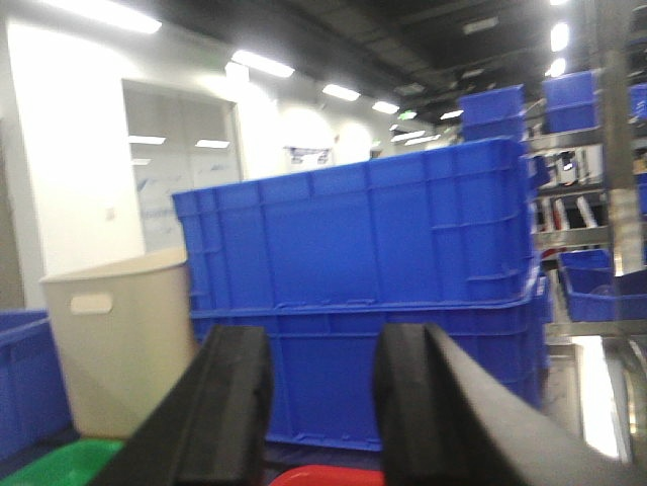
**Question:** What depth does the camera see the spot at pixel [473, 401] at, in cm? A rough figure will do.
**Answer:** 8 centimetres.

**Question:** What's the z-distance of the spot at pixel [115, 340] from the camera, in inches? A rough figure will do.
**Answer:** 27 inches.

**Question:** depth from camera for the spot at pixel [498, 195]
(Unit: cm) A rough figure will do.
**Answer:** 49 centimetres.

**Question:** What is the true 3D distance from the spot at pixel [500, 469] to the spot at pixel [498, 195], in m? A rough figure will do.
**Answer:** 0.46 metres.

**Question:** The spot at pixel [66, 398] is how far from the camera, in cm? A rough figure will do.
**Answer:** 79 centimetres.

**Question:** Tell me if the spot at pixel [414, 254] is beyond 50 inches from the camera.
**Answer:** Nope.

